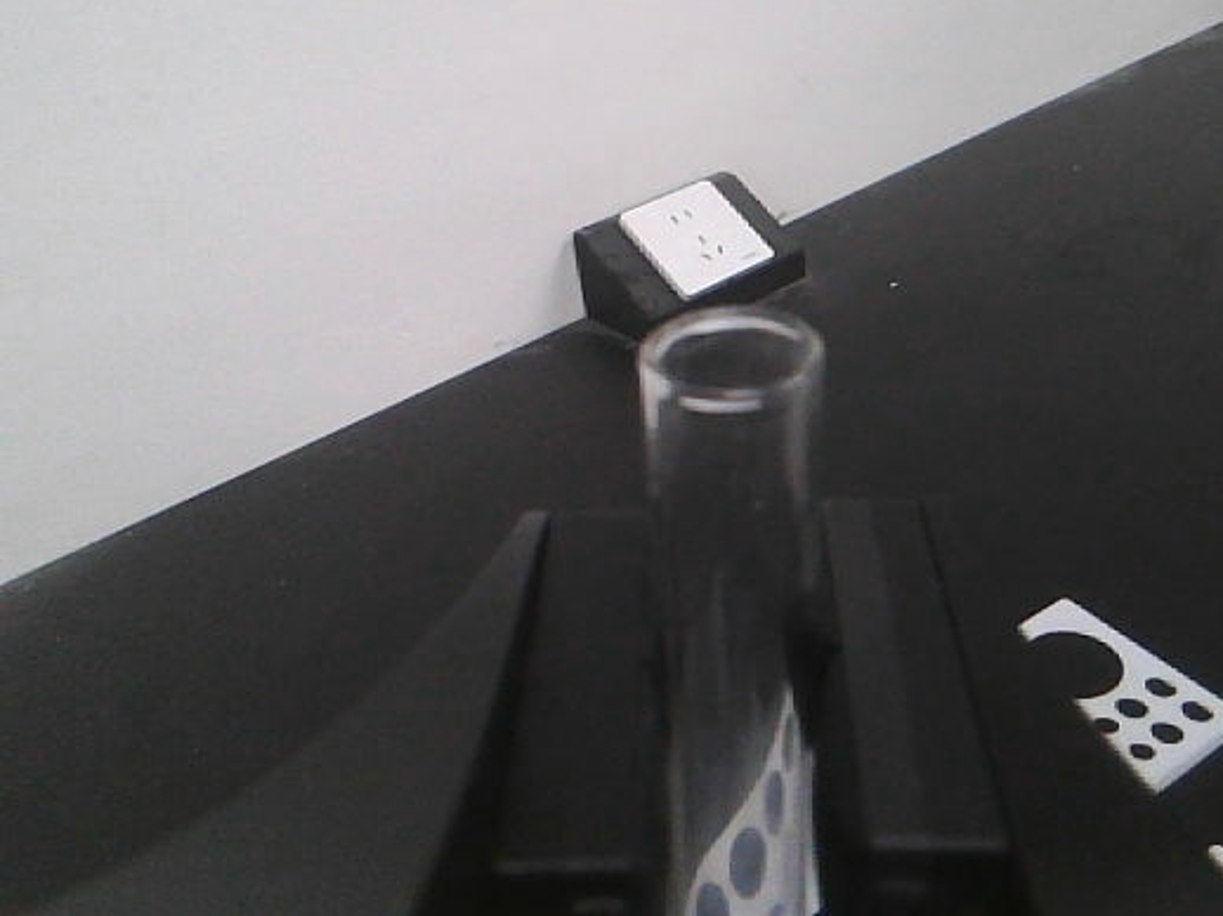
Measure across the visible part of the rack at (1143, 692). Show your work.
Physical size: about 6.9 cm
Edges: (1065, 599), (1201, 762)
Size in the image = sqrt((1201 - 1065)^2 + (762 - 599)^2) = 212 px
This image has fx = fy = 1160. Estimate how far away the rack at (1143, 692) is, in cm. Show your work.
Depth = focal length * physical size / size in the image = 1160 * 6.9 / 212 = 37.8 cm
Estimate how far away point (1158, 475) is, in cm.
60.8
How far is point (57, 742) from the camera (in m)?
0.54
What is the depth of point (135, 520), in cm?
69.0
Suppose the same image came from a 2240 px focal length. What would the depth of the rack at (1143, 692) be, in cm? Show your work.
Depth = focal length * physical size / size in the image = 2240 * 6.9 / 212 = 72.9 cm
